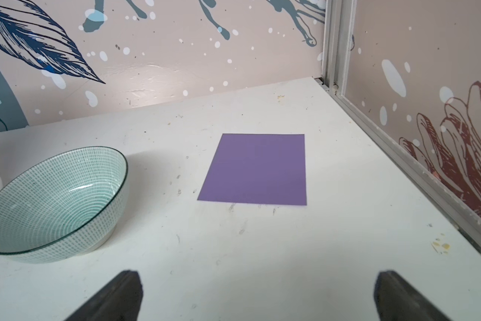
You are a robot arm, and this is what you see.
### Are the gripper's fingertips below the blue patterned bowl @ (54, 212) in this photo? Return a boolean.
True.

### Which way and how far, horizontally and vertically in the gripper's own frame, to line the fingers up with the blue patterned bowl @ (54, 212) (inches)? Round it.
It's 8 in to the left and 3 in down.

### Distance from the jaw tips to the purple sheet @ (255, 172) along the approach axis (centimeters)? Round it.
The purple sheet @ (255, 172): 19 cm.

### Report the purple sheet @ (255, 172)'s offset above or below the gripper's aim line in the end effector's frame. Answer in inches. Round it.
In the gripper frame, the vertical correction needed to align with the purple sheet @ (255, 172) is 3 in down.

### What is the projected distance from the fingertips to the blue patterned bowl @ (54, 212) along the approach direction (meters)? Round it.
Roughly 0.13 m.

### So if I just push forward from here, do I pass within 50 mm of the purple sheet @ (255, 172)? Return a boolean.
false

